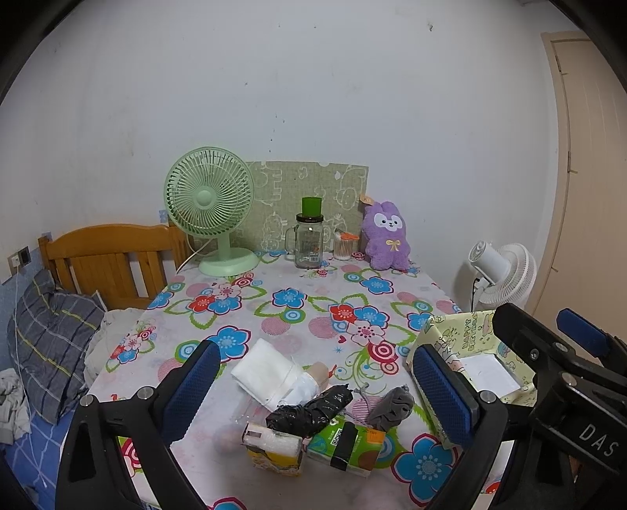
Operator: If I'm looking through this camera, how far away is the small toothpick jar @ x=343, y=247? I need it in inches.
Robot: 28.1in from the camera.
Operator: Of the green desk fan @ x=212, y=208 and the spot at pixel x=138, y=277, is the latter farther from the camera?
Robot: yep
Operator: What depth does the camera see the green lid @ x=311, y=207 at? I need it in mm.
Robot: Depth: 605mm.
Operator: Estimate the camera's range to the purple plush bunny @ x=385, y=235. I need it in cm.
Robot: 66.4cm from the camera.
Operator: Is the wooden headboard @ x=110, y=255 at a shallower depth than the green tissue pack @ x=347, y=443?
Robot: nope
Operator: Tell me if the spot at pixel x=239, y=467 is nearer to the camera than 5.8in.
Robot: nope
